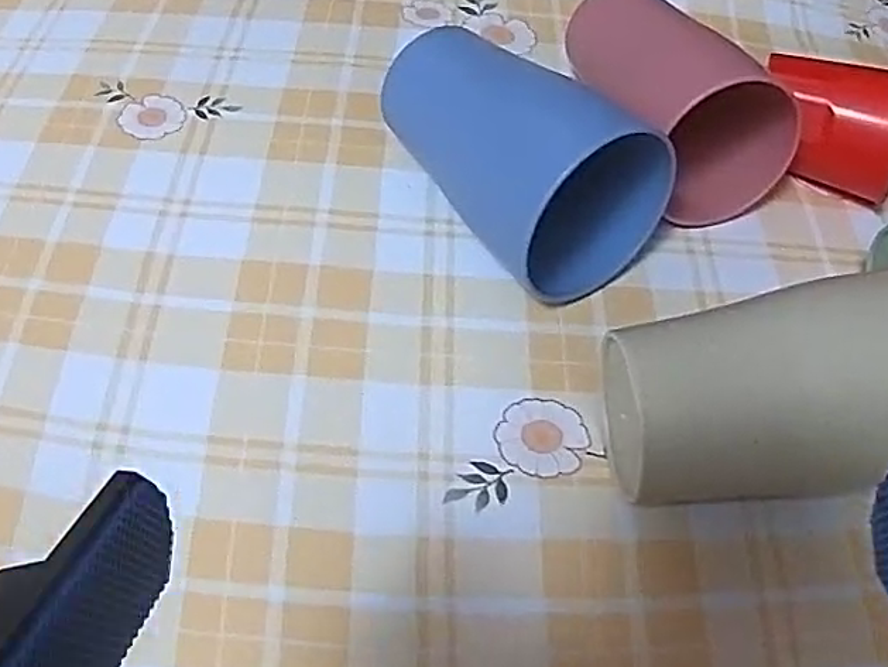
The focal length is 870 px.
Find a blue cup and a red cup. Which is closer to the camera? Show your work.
Blue cup: pixel (558, 180), depth ≈ 27.3 cm
Red cup: pixel (856, 109), depth ≈ 35.8 cm
Compare the depths: 27.3 < 35.8
Answer: blue cup
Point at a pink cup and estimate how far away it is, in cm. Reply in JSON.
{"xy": [730, 122], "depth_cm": 37.0}
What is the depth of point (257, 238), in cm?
32.2
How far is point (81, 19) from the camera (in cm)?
40.4
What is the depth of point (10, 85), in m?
0.361
